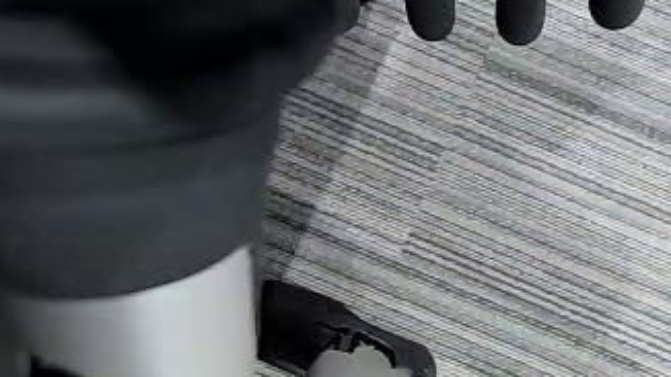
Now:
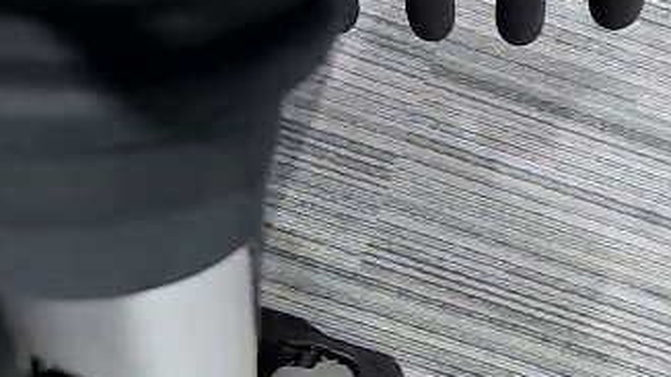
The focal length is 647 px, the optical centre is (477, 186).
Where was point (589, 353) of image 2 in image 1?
[622, 360]
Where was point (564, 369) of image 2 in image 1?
[596, 374]
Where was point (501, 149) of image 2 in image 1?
[547, 149]
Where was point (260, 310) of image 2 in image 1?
[298, 290]
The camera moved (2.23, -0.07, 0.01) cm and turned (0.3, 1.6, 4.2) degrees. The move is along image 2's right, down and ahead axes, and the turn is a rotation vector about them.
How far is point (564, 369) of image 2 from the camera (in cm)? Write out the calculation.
Match in image 1: (596, 374)
Lens distortion: small
With the camera's turn undone = (596, 374) rotated by (-0.3, -1.6, -4.2) degrees = (591, 368)
Disparity in x = 591 - 564 = 27 px
Pixels from centre = 591 - 477 = 114 px
Depth = (focal length × move right - pixels from centre × move ahead) / disparity = (647 × 2.23 - 114 × 0.01) / 27 = (1442.81 - 1.14) / 27 = 1441.67 / 27 = 53.4 cm
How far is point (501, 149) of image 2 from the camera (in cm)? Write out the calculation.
Match in image 1: (547, 149)
Lens distortion: small
With the camera's turn undone = (547, 149) rotated by (-0.3, -1.6, -4.2) degrees = (526, 148)
Disparity in x = 526 - 501 = 25 px
Pixels from centre = 526 - 477 = 49 px
Depth = (focal length × move right - pixels from centre × move ahead) / disparity = (647 × 2.23 - 49 × 0.01) / 25 = (1442.81 - 0.49) / 25 = 1442.32 / 25 = 57.7 cm
